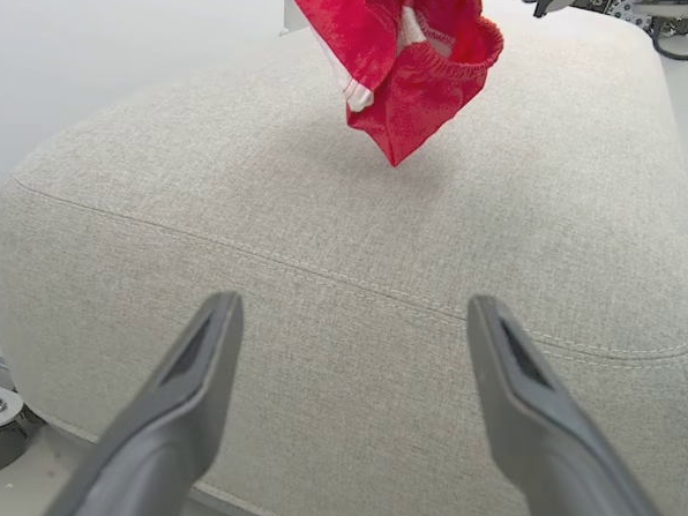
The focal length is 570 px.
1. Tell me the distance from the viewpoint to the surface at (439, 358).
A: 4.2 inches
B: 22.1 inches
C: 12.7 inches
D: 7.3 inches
C
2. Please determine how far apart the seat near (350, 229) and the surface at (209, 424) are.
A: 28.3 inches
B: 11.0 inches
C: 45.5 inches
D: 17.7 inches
B
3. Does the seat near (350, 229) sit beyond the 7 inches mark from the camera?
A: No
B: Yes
B
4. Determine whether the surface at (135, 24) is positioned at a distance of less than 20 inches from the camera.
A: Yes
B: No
B
